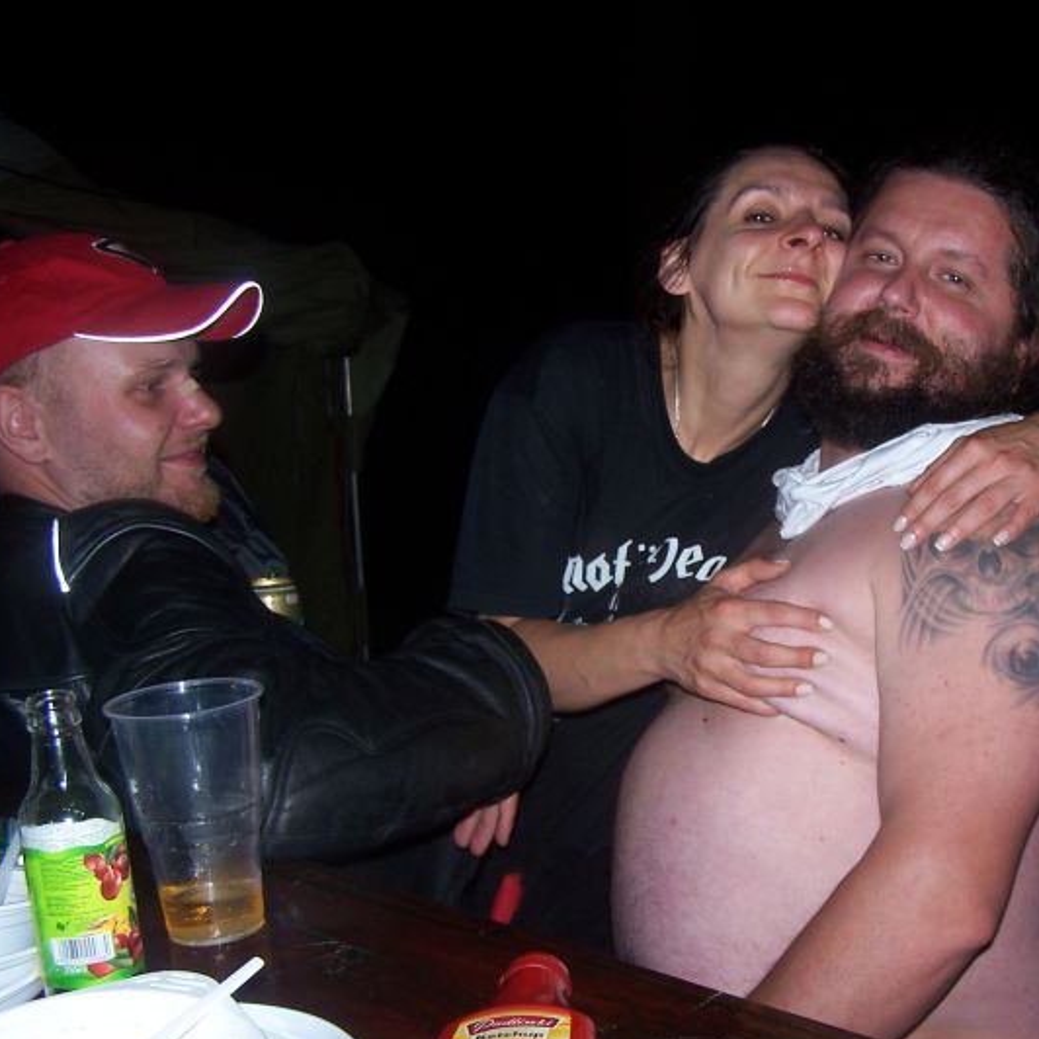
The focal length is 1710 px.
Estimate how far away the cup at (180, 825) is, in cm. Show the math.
Edge pixels: (182, 681), (187, 947)
Physical size ≈ 16.8 cm
Size in pixels = √((187 − 182)² + (947 − 681)²) = 266 px
Depth = focal length × physical size / size in pixels = 1710 × 16.8 / 266 = 108.0 cm
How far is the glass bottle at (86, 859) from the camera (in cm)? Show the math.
Edge pixels: (47, 689), (96, 985)
Physical size ≈ 17.6 cm
Size in pixels = √((96 − 47)² + (985 − 689)²) = 300 px
Depth = focal length × physical size / size in pixels = 1710 × 17.6 / 300 = 100.3 cm
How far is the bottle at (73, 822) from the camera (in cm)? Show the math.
Edge pixels: (48, 689), (97, 986)
Physical size ≈ 17.6 cm
Size in pixels = √((97 − 48)² + (986 − 689)²) = 301 px
Depth = focal length × physical size / size in pixels = 1710 × 17.6 / 301 = 100.0 cm
